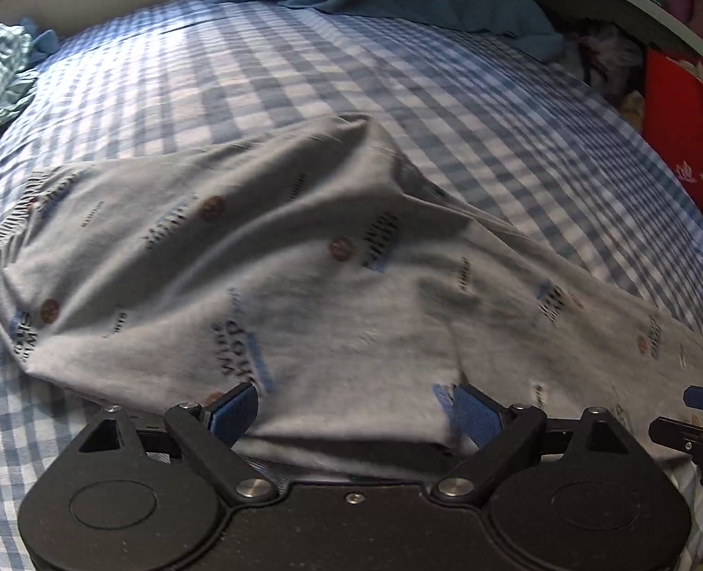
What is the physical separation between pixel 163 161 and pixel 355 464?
0.245 meters

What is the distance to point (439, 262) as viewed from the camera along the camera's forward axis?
0.727 ft

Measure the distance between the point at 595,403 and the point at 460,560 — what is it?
23.4cm

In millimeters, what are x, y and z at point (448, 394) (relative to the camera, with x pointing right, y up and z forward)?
(56, -62, 187)

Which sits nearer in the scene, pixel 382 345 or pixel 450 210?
pixel 382 345

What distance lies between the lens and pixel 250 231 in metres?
0.205

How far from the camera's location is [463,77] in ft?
1.473

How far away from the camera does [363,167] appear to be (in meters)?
0.223

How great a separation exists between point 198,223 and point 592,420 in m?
0.216

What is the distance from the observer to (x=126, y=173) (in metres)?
0.217

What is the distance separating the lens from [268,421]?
0.166m

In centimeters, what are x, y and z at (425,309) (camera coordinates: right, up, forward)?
(4.5, -1.5, 20.7)

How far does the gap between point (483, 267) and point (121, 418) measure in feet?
0.716

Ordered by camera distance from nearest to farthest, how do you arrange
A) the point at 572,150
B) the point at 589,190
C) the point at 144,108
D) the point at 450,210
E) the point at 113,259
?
1. the point at 113,259
2. the point at 450,210
3. the point at 144,108
4. the point at 589,190
5. the point at 572,150

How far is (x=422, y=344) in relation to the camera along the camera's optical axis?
0.200 metres

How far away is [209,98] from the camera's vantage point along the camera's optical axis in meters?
0.320

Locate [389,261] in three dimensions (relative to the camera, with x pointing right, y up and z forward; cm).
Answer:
(2.4, 1.6, 21.9)

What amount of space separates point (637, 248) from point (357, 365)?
1.238 feet

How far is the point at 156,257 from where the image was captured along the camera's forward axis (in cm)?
18.8

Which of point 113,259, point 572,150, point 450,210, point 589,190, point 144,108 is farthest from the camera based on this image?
point 572,150

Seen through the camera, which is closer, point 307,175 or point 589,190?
point 307,175

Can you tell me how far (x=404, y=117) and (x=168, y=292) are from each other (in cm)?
29.5

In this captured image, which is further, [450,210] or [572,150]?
[572,150]
